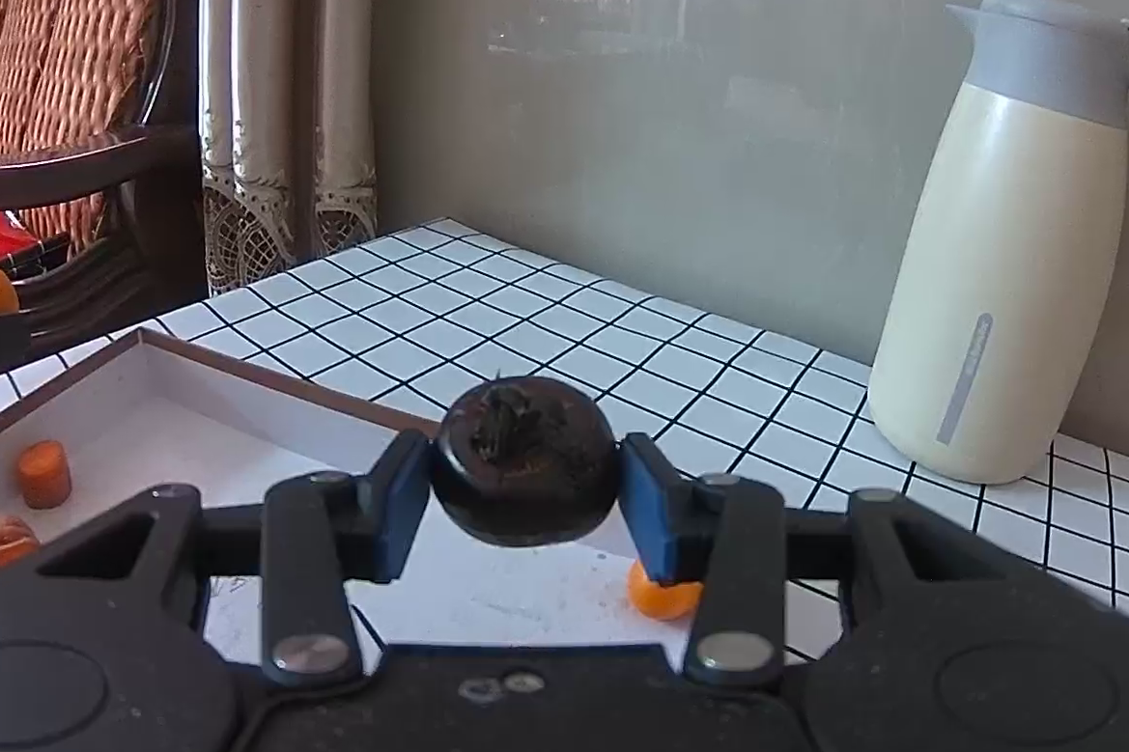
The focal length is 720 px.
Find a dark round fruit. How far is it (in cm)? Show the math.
Position in the image: (523, 468)
Opposite edges: (525, 377), (525, 545)
Span in the image = 545 − 377 = 168 px
Real span ≈ 3.2 cm
Distance from the camera = focal length × real span / span in the image = 720 × 3.2 / 168 = 13.7 cm
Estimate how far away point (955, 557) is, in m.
0.074
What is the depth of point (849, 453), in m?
0.394
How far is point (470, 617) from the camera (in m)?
0.273
